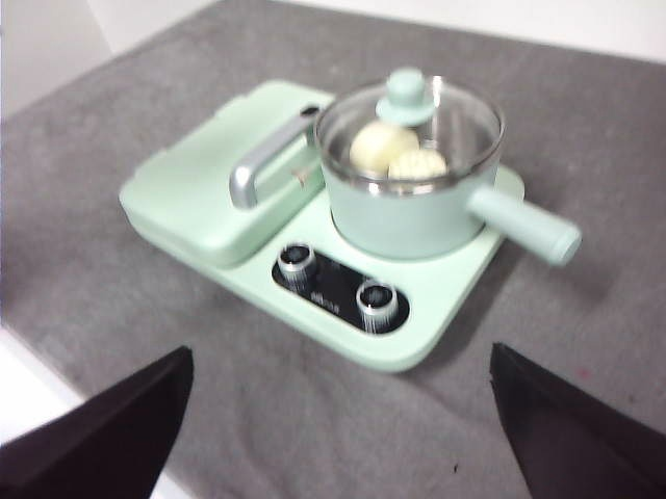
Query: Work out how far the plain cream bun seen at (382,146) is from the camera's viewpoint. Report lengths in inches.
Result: 16.3 inches
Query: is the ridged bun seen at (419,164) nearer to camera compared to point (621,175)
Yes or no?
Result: Yes
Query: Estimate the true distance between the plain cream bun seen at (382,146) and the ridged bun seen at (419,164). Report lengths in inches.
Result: 1.6 inches
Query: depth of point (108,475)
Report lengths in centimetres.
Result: 8.6 centimetres
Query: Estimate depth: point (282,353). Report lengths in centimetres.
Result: 42.9 centimetres
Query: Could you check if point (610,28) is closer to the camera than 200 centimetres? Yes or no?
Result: Yes
